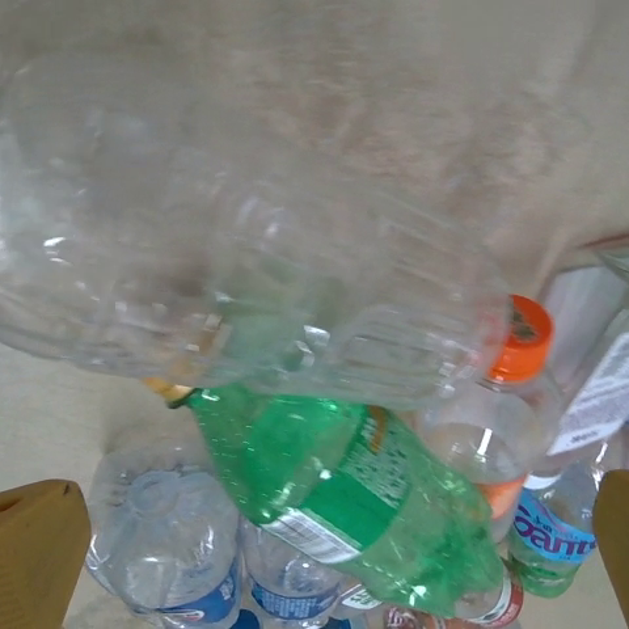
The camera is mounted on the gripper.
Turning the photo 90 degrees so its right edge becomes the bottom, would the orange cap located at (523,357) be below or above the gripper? Below.
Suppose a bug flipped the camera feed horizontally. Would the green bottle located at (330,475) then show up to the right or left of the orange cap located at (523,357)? Right.
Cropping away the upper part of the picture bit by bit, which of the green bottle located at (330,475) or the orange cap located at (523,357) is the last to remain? The green bottle.
